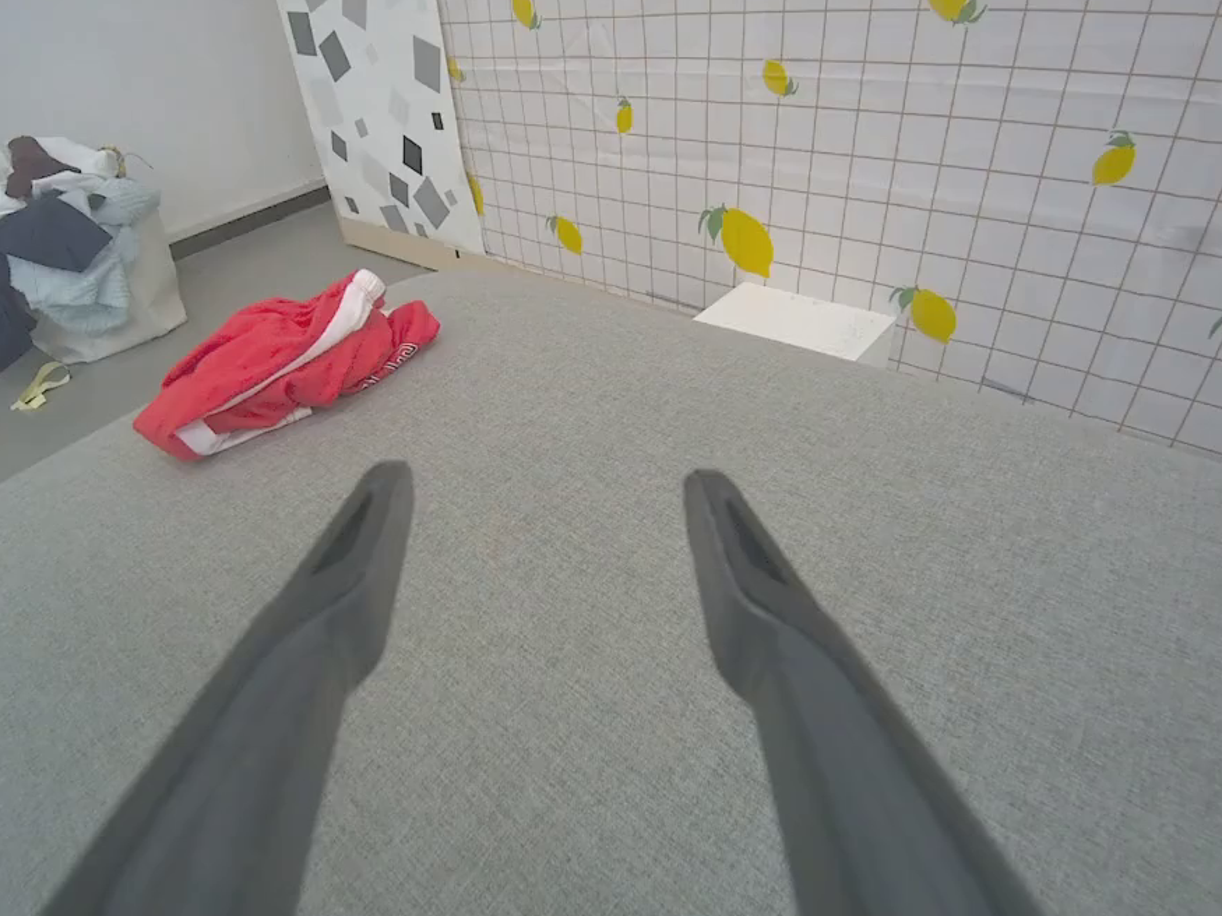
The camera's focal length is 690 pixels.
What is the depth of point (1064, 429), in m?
0.351
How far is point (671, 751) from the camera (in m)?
0.231
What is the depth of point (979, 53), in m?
0.679
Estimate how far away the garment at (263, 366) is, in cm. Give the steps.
Real size ≈ 19.3 cm
Endpoints: (135, 423), (414, 301)
Size in pixels = √((414 − 135)² + (423 − 301)²) = 305 px
Depth = focal length × real size ÷ size in pixels = 690 × 19.3 ÷ 305 = 43.7 cm
